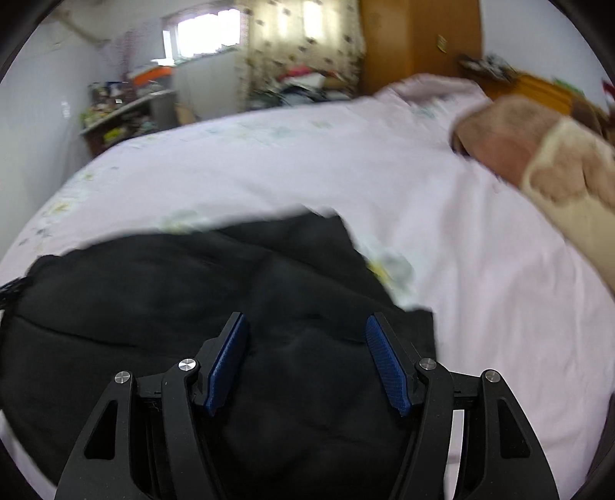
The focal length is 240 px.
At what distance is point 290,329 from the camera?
0.117 meters

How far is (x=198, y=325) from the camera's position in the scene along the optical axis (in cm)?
12.0

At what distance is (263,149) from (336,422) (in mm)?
540

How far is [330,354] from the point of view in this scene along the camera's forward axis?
0.105m

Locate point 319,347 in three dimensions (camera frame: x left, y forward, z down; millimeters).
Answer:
(-7, 108, 42)

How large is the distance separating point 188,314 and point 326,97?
5.222 feet

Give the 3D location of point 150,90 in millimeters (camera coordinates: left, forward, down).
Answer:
(1160, 1154, -1262)

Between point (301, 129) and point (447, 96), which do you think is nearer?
point (301, 129)

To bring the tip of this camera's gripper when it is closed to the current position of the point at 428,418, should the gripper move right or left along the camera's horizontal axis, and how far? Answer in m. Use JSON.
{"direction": "right", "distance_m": 0.032}

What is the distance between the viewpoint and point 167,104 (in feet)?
4.129

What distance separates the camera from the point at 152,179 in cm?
44.9

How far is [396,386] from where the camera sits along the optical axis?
0.069m

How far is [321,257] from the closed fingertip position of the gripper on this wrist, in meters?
0.041

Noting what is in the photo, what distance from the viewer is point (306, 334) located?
0.370 ft

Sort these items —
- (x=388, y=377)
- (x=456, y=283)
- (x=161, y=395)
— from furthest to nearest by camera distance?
1. (x=456, y=283)
2. (x=388, y=377)
3. (x=161, y=395)

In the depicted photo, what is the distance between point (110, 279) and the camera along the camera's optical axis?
12.5 centimetres

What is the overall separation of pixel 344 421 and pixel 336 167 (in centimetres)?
39.3

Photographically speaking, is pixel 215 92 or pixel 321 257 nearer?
pixel 321 257

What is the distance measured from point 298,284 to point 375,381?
0.213ft

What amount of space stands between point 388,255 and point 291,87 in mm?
1543

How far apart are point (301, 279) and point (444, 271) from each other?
170 mm

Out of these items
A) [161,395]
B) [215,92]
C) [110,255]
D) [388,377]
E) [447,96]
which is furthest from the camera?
[215,92]

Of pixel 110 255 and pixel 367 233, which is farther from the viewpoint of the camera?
pixel 367 233

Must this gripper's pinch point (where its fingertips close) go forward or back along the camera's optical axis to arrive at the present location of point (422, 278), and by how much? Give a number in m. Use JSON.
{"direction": "forward", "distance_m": 0.090}

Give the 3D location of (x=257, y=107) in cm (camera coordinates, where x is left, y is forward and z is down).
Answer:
(32.5, 135.6, -102.0)

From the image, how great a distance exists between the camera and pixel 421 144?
514 mm

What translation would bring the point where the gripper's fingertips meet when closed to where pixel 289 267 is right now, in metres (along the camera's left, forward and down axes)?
(0.010, 0.006, -0.031)
